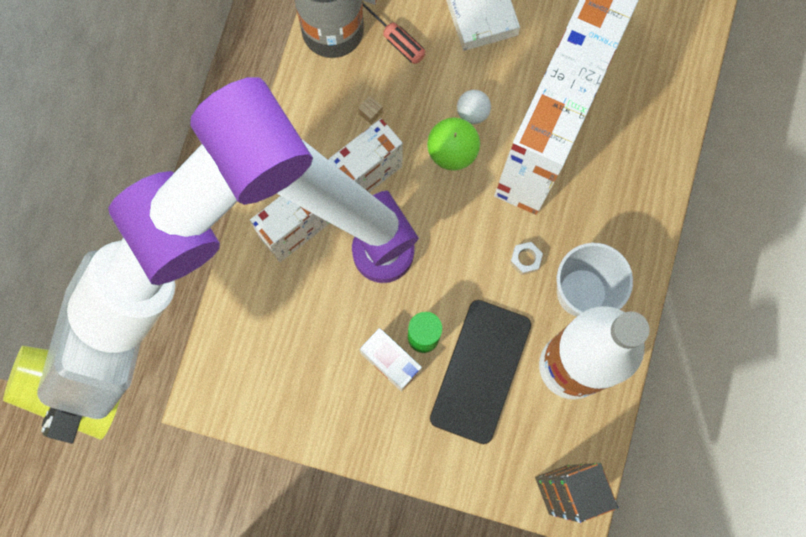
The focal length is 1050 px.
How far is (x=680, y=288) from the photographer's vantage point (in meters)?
1.972

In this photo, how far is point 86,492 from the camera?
199.6 centimetres

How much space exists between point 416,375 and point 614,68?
442mm

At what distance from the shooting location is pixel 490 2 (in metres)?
1.244

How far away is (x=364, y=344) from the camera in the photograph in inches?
44.98

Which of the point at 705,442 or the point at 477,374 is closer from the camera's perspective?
the point at 477,374

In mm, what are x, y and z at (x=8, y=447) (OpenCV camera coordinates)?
(-758, 345, 2012)

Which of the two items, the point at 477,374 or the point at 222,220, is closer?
the point at 477,374

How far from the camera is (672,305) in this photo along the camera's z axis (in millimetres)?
2001

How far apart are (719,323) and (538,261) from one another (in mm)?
558

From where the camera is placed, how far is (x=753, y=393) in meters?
1.365

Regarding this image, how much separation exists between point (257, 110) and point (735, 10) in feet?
5.926

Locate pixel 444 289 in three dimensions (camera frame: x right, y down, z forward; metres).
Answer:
(0.048, 0.024, 1.202)

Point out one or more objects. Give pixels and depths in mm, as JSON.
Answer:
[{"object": "cup", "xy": [594, 278], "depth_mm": 1202}, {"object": "box", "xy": [577, 492], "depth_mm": 962}]

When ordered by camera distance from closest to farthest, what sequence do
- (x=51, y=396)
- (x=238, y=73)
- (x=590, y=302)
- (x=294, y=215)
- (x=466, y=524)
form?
(x=51, y=396) < (x=294, y=215) < (x=590, y=302) < (x=466, y=524) < (x=238, y=73)

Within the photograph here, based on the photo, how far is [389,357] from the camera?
3.739 ft

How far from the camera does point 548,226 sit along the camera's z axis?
3.994ft

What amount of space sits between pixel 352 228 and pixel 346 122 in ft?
1.130
